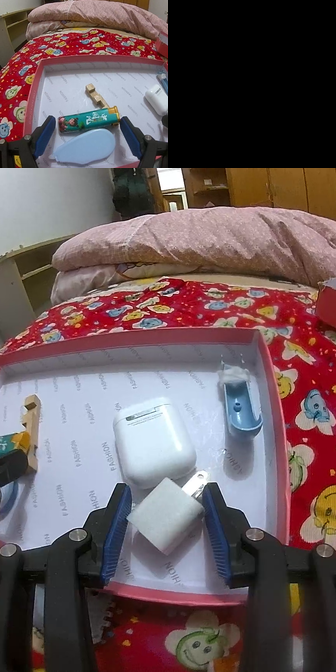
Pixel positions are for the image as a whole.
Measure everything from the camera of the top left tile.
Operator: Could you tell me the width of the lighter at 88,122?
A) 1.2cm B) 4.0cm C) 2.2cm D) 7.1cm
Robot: C
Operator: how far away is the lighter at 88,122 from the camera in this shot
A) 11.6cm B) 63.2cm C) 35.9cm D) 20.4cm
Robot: A
